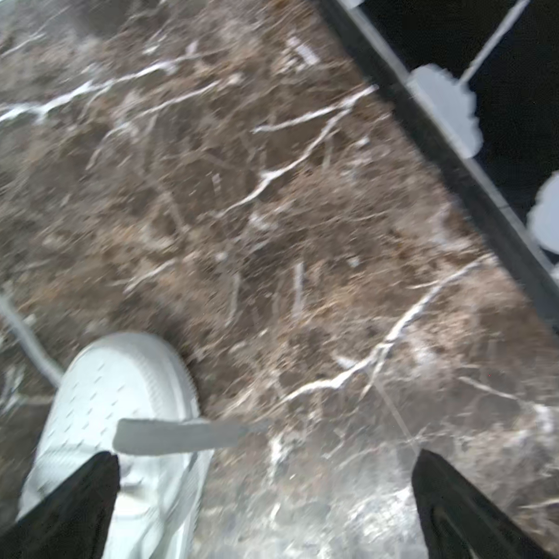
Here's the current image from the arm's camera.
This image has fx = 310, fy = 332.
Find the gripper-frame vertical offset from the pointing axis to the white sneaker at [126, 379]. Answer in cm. Down by 4.6 centimeters.
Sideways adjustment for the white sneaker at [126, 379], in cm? Left by 8.6 centimeters.
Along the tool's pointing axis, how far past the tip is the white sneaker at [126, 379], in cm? 8.7 centimeters.
